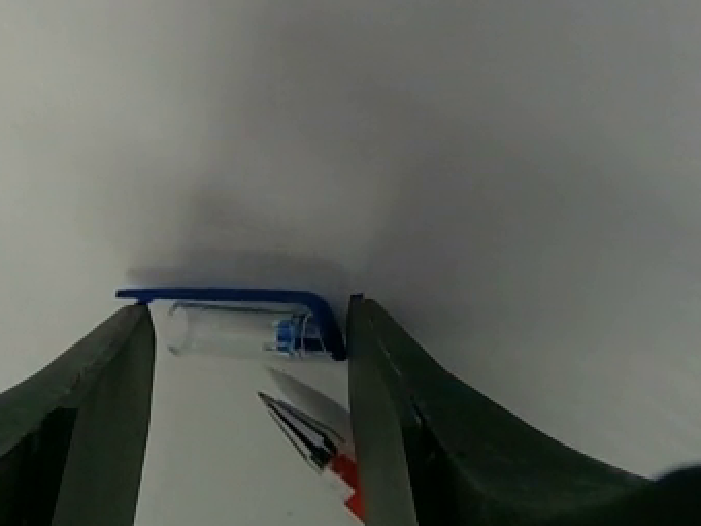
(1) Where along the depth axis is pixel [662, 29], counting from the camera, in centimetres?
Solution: 12 cm
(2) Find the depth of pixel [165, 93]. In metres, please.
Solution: 0.15 m
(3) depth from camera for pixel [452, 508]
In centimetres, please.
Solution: 6 cm
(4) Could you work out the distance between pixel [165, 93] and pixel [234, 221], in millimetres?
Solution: 28 mm
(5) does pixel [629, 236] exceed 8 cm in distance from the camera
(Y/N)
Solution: Y
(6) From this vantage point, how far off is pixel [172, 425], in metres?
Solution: 0.18 m
